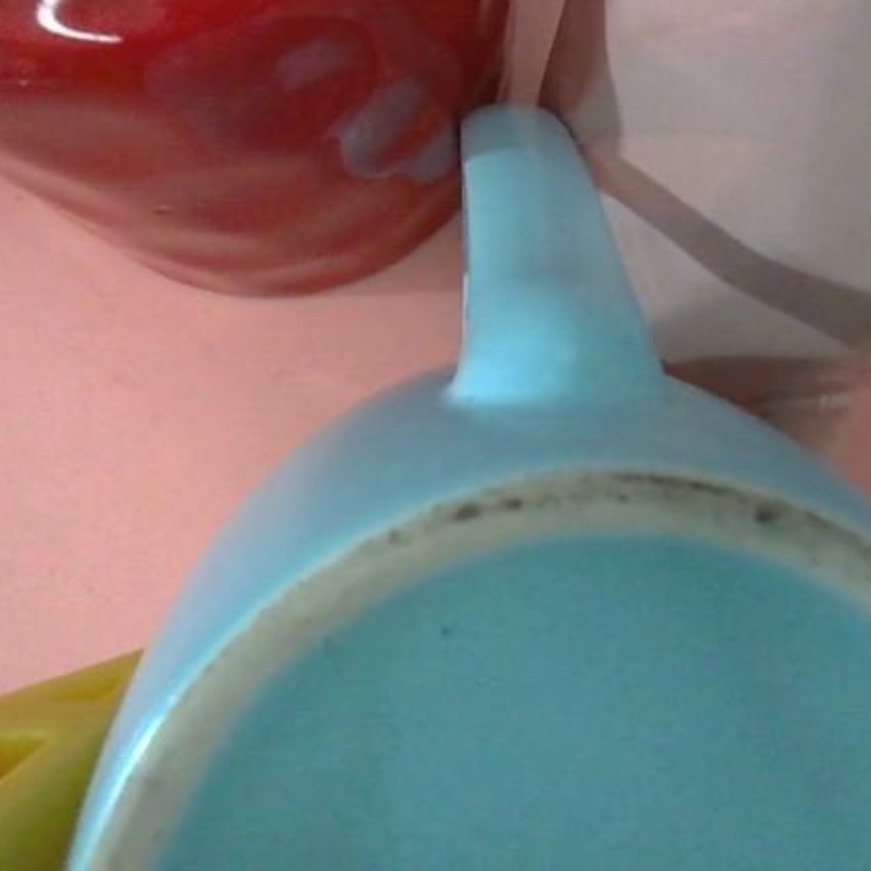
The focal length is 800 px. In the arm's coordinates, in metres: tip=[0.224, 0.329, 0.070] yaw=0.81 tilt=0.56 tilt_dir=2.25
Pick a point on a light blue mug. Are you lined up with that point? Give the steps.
Light blue mug: pixel (548, 615)
Where the gripper would land: (534, 684)
Offset right in the image ≈ -0.002 m
Offset up in the image ≈ 0.015 m
Image right, in the arm's axes = (cos(yaw), sin(yaw)) = (cos(0.81), sin(0.81)) = (0.689, 0.724)
Image up, in the arm's axes = (-sin(yaw), cos(yaw)) = (-0.724, 0.689)
Move = offset right × image right + offset up × image up = -0.002 × (0.689, 0.724) + 0.015 × (-0.724, 0.689) = (-0.012, 0.009) m
Target = tip + move = (0.224, 0.329) + (-0.012, 0.009) = (0.212, 0.338) m
Distance to move = √((-0.012)² + 0.009²) = 0.015 m
Lined up (within 0.02 m)? 0.015 < 0.02, so yes
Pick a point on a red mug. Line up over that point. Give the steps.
Red mug: pixel (235, 78)
Where the gripper would land: (534, 684)
Offset right in the image ≈ -0.028 m
Offset up in the image ≈ 0.060 m
Image right, in the arm's axes = (cos(yaw), sin(yaw)) = (cos(0.81), sin(0.81)) = (0.689, 0.724)
Image up, in the arm's axes = (-sin(yaw), cos(yaw)) = (-0.724, 0.689)
Move = offset right × image right + offset up × image up = -0.028 × (0.689, 0.724) + 0.060 × (-0.724, 0.689) = (-0.063, 0.021) m
Target = tip + move = (0.224, 0.329) + (-0.063, 0.021) = (0.161, 0.350) m
Distance to move = √((-0.063)² + 0.021²) = 0.066 m
Lined up already (within 0.02 m)? 0.066 ≥ 0.02, so no
